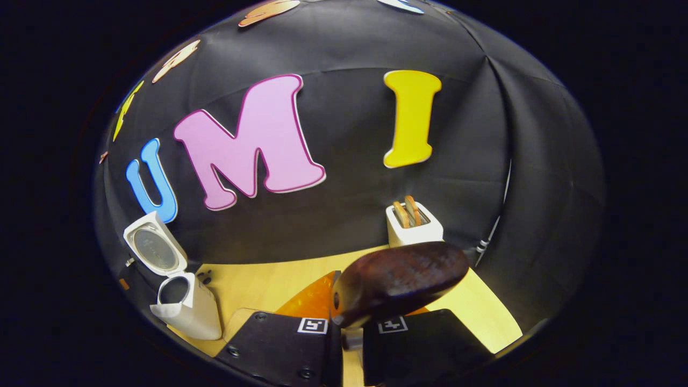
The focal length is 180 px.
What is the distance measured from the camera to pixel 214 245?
49.8 centimetres

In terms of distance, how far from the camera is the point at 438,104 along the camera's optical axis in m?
0.367

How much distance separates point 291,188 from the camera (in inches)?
16.24

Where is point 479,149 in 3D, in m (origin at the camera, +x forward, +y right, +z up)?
(0.412, 0.434, 0.181)

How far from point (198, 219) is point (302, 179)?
1.325 feet

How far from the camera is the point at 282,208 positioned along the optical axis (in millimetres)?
449

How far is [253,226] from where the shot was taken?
467mm

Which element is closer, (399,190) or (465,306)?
(465,306)

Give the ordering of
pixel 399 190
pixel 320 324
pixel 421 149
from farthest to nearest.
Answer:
1. pixel 399 190
2. pixel 421 149
3. pixel 320 324

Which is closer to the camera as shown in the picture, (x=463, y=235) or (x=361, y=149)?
(x=361, y=149)

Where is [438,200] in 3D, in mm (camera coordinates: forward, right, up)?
(525, 318, -4)

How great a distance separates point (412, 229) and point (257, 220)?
0.433 meters

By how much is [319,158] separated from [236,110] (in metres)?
0.240

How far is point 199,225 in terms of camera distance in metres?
0.428

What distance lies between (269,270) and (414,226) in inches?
21.39

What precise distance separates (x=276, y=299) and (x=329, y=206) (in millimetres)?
382

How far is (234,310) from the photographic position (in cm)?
35.9

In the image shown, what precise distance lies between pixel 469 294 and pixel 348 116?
601 mm

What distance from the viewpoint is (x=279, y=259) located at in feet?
1.906

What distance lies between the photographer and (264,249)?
0.538 m

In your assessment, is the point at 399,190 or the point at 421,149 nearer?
the point at 421,149

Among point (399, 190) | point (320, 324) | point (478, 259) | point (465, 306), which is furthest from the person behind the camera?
point (478, 259)

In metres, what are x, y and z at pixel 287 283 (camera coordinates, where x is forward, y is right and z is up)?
(0.494, -0.193, -0.322)
